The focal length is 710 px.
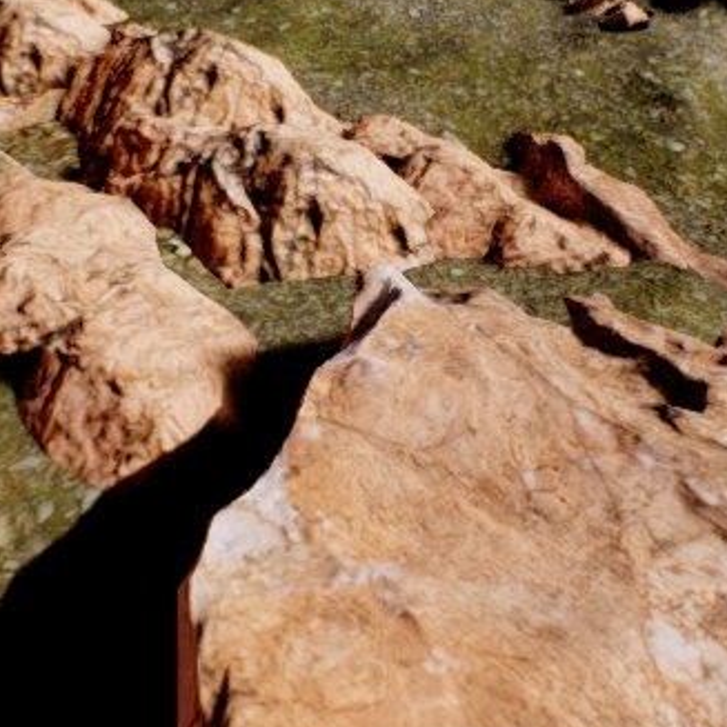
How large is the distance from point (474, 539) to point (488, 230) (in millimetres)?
24930

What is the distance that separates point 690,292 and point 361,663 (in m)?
28.5

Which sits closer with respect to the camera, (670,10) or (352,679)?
(352,679)

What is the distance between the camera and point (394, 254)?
39.9 meters

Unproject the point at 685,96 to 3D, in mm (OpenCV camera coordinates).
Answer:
(26233, -21642, 53188)

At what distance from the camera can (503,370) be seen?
23.8 metres

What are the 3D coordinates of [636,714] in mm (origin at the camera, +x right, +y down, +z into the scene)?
(5238, 6512, 14213)

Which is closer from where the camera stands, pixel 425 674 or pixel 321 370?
pixel 425 674

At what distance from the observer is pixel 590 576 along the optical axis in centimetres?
1763

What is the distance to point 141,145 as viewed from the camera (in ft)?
137

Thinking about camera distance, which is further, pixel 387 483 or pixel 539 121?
pixel 539 121

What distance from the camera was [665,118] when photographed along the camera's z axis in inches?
2021

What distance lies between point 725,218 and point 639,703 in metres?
35.5

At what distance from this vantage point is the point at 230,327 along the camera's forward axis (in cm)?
3363

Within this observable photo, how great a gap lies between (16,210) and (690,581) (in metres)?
36.2

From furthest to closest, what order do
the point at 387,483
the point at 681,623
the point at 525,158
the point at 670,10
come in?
the point at 670,10 > the point at 525,158 > the point at 387,483 > the point at 681,623

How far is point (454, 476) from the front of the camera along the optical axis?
2071cm

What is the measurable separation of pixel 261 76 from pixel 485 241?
20.8 meters

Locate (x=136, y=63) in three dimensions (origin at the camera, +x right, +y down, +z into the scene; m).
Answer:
(-15.62, -20.93, 48.19)

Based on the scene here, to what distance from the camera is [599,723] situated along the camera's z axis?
13.4 m

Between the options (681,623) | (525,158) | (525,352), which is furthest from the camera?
(525,158)

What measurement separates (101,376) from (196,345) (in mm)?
4095

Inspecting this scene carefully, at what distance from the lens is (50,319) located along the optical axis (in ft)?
100
